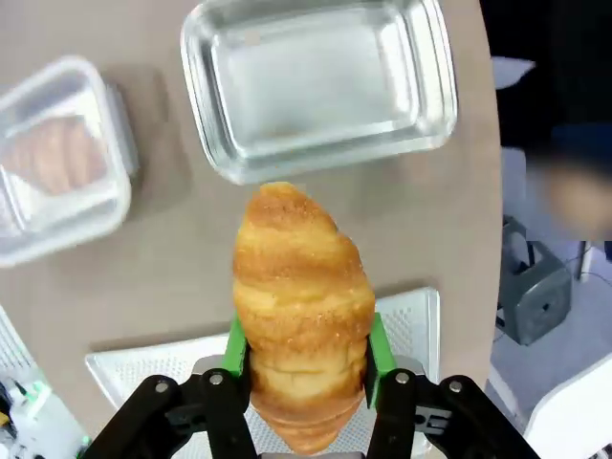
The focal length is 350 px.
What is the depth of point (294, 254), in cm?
11.1
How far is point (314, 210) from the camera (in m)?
0.118
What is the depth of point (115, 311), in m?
0.323
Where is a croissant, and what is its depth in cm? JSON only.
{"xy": [301, 288], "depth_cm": 11.0}
